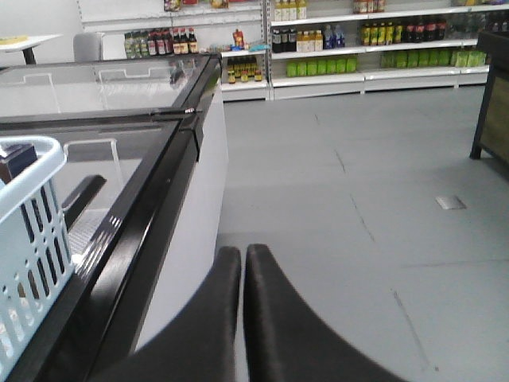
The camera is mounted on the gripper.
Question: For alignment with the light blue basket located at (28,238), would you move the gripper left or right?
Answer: left

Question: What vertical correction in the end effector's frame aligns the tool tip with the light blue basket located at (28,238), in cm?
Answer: down 10.7

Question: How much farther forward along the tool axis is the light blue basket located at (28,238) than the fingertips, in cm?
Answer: 20.1

